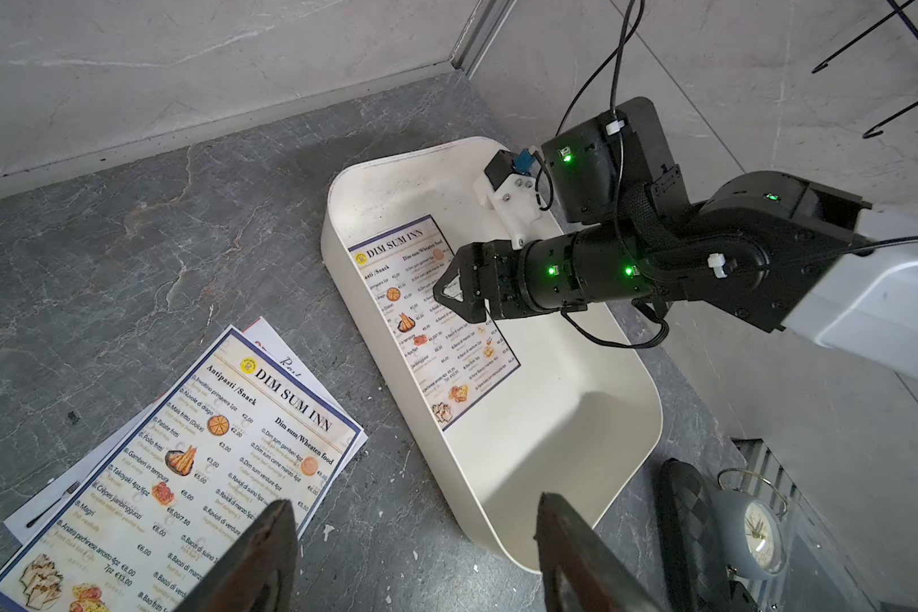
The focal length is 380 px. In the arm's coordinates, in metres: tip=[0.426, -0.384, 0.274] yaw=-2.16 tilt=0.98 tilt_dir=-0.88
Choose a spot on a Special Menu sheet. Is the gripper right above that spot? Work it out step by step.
Special Menu sheet: pixel (241, 440)
Spot straight below the gripper: (292, 510)
Gap right in the image ≈ -0.046 m
Gap up in the image ≈ 0.047 m
Image right, in the arm's axes = (cos(yaw), sin(yaw)) = (cos(-2.16), sin(-2.16)) = (-0.556, -0.831)
Image up, in the arm's axes = (-sin(yaw), cos(yaw)) = (0.831, -0.556)
Move = gap right × image right + gap up × image up = -0.046 × (-0.556, -0.831) + 0.047 × (0.831, -0.556) = (0.065, 0.012) m
Target = tip + move = (0.426, -0.384) + (0.065, 0.012) = (0.491, -0.372) m
Distance to move = √(0.065² + 0.012²) = 0.066 m
Lined up (within 0.02 m)? 0.066 ≥ 0.02, so no
